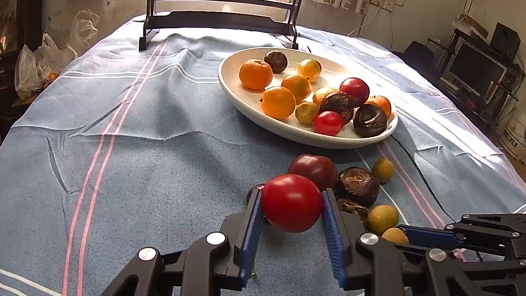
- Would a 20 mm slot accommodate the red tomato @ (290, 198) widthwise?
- no
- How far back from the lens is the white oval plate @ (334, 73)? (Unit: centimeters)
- approx. 40.1 cm
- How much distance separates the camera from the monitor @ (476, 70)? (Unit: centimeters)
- approx. 114.1 cm
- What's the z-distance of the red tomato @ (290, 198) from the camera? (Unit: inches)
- approx. 4.2 in
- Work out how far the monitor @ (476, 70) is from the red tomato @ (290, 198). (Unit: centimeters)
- approx. 172.0 cm
